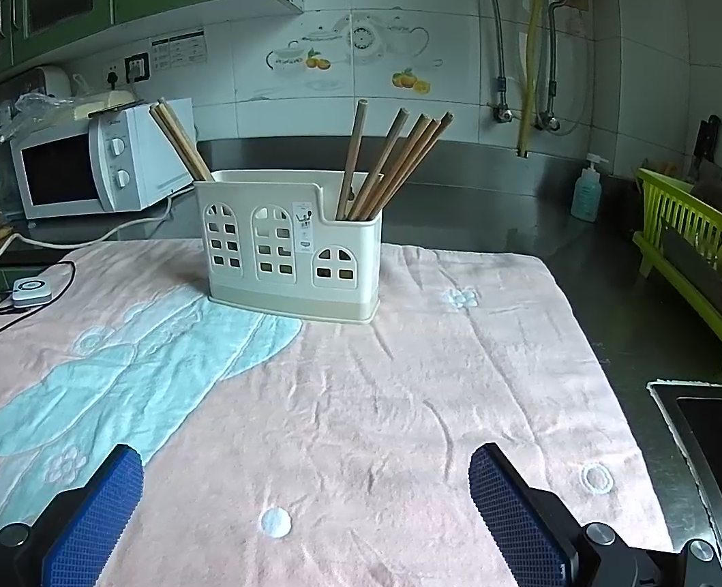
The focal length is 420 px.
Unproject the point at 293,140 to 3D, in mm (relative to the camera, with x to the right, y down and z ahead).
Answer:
(-175, -425, 1093)

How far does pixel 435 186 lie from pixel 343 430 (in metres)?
0.907

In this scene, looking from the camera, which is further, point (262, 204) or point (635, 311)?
point (635, 311)

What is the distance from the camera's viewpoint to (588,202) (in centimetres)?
89.8

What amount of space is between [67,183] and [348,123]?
75.0 centimetres

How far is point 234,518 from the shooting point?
22.7 cm

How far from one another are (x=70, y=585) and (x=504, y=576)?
229 mm

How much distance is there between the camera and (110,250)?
0.626 m

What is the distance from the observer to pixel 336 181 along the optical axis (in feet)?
1.419

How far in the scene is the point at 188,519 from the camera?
0.724 feet

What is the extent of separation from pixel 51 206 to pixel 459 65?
112.6 centimetres

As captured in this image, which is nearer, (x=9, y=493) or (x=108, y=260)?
(x=9, y=493)

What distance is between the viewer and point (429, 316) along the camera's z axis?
0.450m

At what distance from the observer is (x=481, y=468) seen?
0.339 feet

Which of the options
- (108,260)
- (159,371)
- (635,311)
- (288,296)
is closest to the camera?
(159,371)

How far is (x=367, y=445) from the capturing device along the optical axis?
11.30 inches

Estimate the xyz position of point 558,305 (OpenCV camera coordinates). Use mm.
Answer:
(249, 10, 486)
